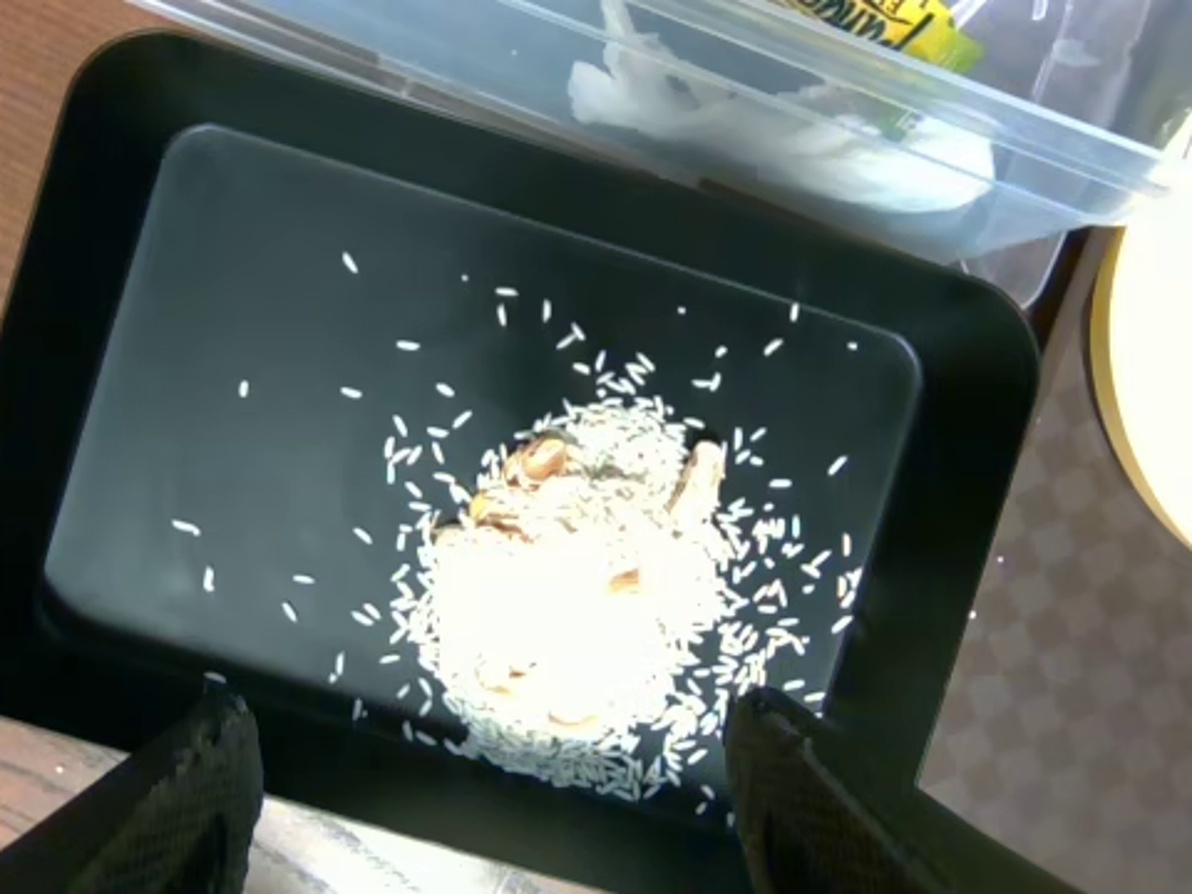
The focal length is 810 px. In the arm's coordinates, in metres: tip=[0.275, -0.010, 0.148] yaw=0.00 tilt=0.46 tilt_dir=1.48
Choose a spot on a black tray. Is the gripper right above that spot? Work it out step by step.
Black tray: pixel (239, 170)
Going straight down, the gripper lands at: (460, 561)
Gap right in the image ≈ -0.069 m
Gap up in the image ≈ 0.120 m
Image right, in the arm's axes = (cos(yaw), sin(yaw)) = (cos(0.00), sin(0.00)) = (1.000, 0.000)
Image up, in the arm's axes = (-sin(yaw), cos(yaw)) = (0.000, 1.000)
Move = gap right * image right + gap up * image up = -0.069 * (1.000, 0.000) + 0.120 * (0.000, 1.000) = (-0.069, 0.120) m
New position = tip + move = (0.275, -0.010) + (-0.069, 0.120) = (0.206, 0.110) m
Length of the move = sqrt((-0.069)^2 + 0.120^2) = 0.138 m
Lined up (within 0.02 m)? 0.138 >= 0.02, so no
